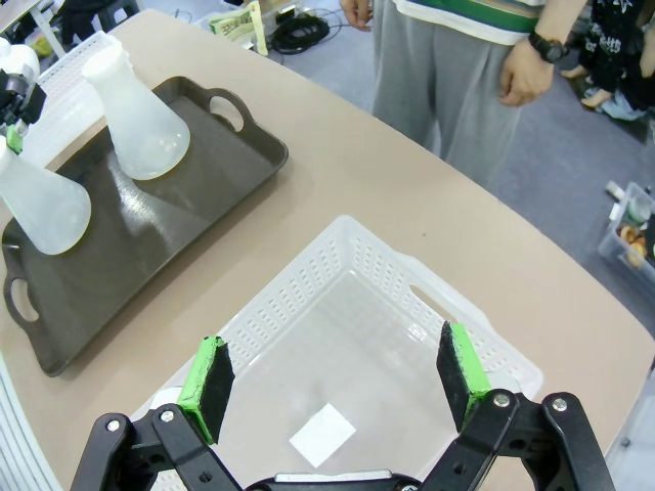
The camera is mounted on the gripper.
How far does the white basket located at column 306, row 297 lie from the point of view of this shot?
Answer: 35 cm
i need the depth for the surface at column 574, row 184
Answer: 136 cm
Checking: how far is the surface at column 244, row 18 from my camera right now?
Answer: 165 cm
